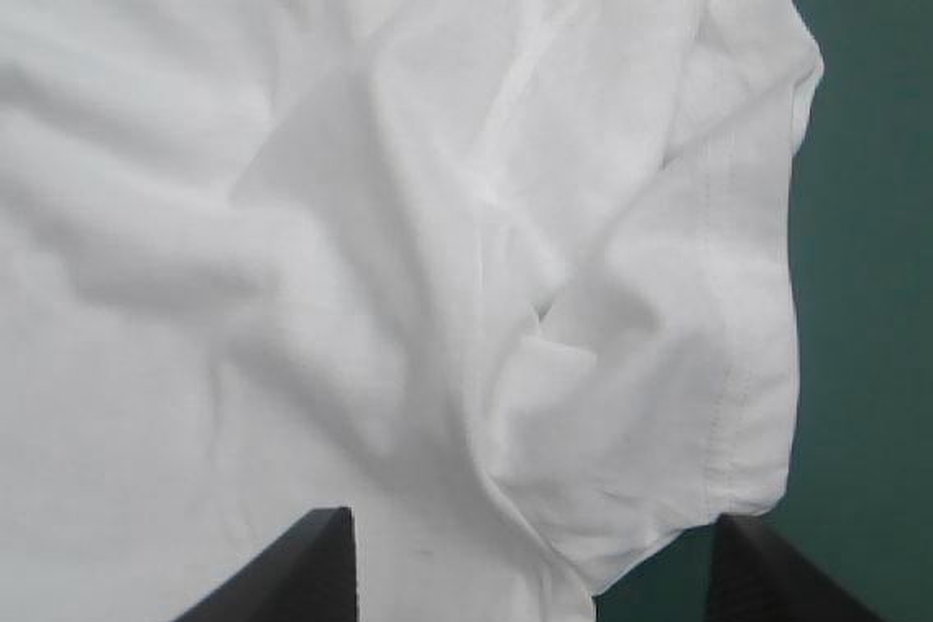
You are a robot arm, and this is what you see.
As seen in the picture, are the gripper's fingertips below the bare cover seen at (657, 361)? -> Yep.
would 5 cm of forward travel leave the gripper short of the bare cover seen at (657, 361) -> Yep
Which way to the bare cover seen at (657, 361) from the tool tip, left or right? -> Should be right.
